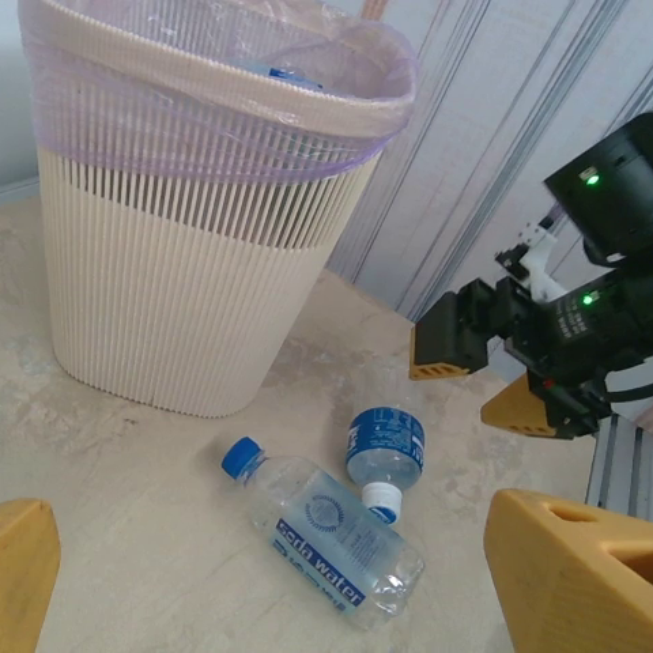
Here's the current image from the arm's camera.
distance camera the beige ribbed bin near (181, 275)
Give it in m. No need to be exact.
0.36 m
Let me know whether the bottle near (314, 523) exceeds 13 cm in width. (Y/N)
N
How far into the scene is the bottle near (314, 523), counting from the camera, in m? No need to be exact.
0.37 m
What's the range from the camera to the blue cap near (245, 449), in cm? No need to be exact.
42 cm
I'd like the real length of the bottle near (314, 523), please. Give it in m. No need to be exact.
0.16 m
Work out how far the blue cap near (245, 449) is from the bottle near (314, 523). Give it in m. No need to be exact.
0.08 m
